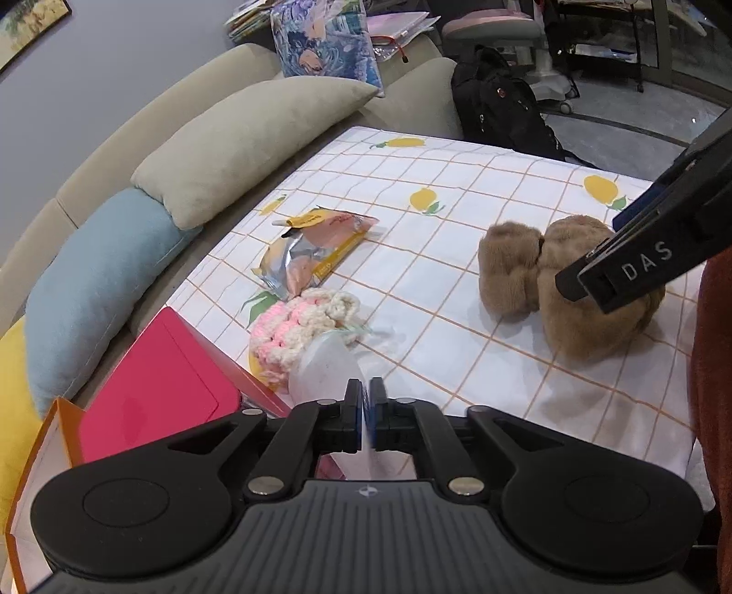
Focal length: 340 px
Input: Estimate depth: the brown furry plush at column 581, row 326.
A) 16.5 cm B) 34.1 cm C) 70.5 cm D) 8.0 cm
Output: A)
Input: How far into the scene is the lemon-print checked cloth at column 449, row 192, counting from the camera?
A) 229.8 cm B) 122.1 cm C) 34.4 cm D) 64.8 cm
Output: C)
Input: between the spot at pixel column 593, row 417 and the spot at pixel column 623, row 177 which is further from camera
A) the spot at pixel column 593, row 417 B) the spot at pixel column 623, row 177
Output: B)
